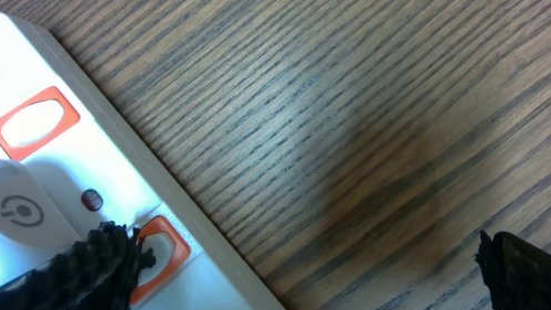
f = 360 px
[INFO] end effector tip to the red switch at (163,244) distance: 4.8 centimetres
